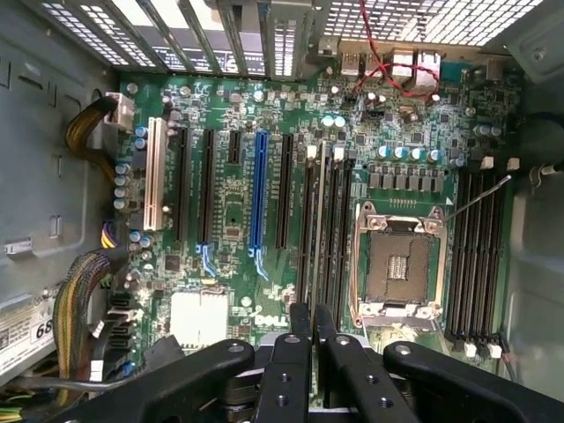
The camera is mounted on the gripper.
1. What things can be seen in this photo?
Motherboard, slots, CPU socket, cables, heatsink, metal case, black gripper
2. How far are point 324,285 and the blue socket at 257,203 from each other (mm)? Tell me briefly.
It's about 86 millimetres.
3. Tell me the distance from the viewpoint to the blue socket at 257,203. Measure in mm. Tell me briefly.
Close to 268 millimetres.
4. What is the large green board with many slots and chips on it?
A computer motherboard
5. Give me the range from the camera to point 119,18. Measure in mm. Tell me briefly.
Roughly 189 millimetres.
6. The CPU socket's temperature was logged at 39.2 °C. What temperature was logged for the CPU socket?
39.2 °C
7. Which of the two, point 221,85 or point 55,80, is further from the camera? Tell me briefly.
That's point 221,85.
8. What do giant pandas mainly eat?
Bamboo
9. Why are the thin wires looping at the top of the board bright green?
They aren't green; they're red.
